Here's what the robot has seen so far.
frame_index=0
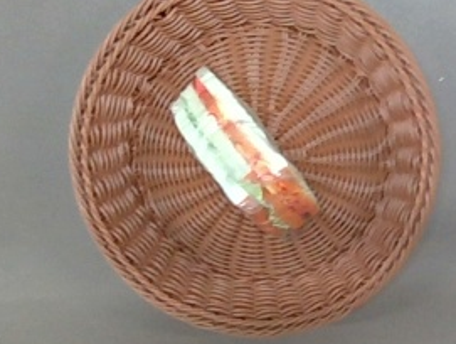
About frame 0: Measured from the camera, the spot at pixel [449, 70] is 54.1 centimetres away.
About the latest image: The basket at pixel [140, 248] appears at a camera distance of 56.7 centimetres.
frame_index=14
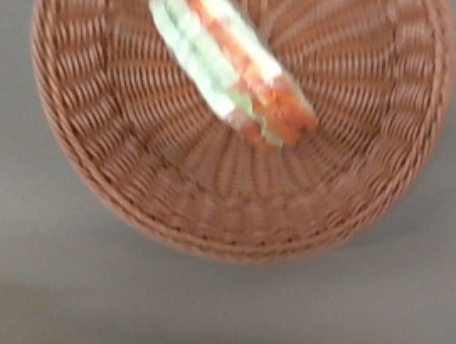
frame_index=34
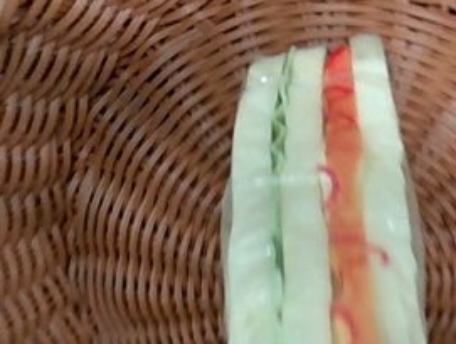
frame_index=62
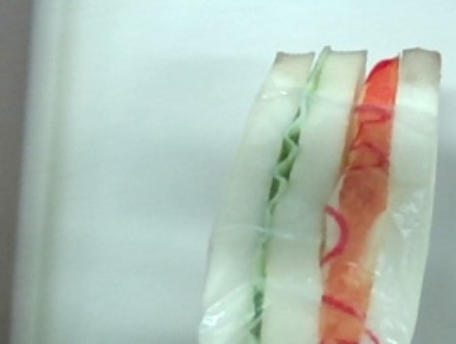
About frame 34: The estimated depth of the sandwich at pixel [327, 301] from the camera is 16.0 centimetres.
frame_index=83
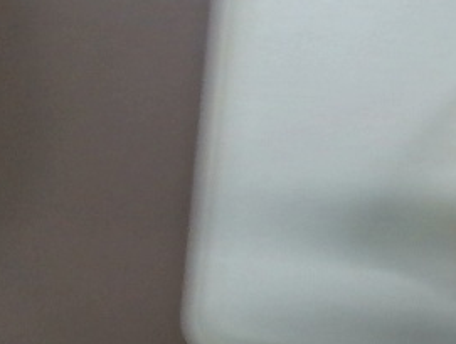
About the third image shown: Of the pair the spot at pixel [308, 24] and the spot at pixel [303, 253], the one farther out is the spot at pixel [308, 24].
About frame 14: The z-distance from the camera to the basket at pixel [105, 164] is 51.0 centimetres.
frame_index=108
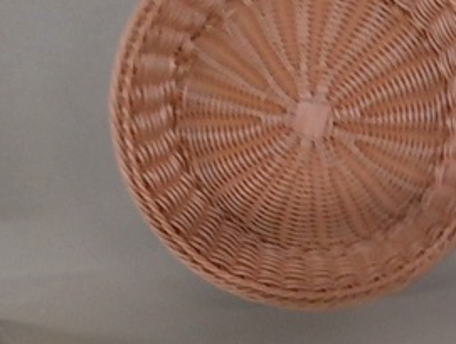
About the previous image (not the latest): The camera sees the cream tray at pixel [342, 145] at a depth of 39.3 centimetres.
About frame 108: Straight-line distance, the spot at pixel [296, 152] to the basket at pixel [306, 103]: 4.0 centimetres.
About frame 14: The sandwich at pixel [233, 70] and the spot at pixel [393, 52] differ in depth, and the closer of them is the sandwich at pixel [233, 70].
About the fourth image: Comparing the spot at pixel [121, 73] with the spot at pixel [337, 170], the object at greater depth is the spot at pixel [121, 73].
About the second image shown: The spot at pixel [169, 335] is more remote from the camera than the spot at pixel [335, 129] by 8.2 centimetres.
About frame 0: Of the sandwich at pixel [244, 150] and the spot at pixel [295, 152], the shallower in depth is the sandwich at pixel [244, 150].
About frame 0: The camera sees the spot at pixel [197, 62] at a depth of 56.6 centimetres.
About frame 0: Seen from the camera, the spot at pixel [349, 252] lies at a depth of 55.3 centimetres.
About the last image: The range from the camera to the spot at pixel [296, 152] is 53.0 centimetres.
